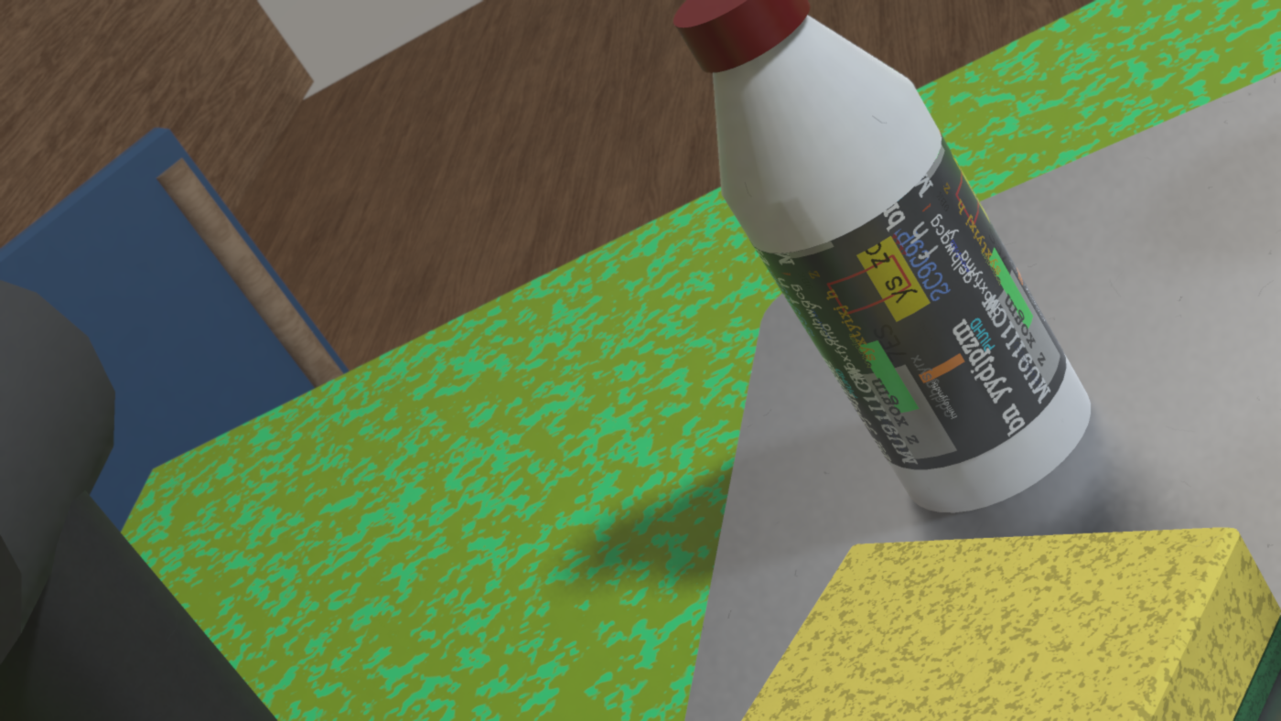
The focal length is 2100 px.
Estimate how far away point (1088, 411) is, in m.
0.54
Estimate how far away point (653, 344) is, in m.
0.72
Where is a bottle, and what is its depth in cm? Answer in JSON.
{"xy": [885, 255], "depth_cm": 49.9}
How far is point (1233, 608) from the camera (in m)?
0.42
